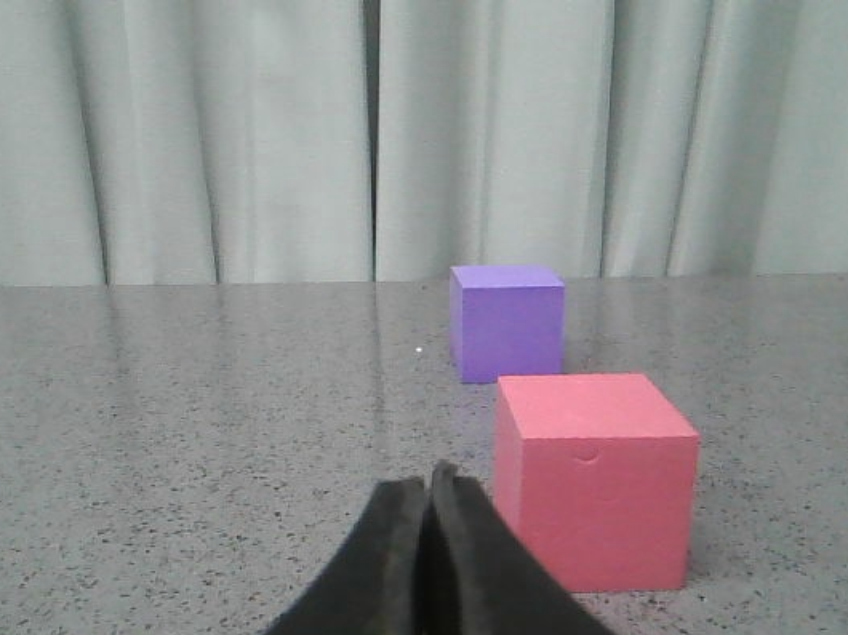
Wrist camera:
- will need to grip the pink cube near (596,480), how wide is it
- About 77 mm
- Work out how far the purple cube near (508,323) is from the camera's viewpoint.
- About 465 mm
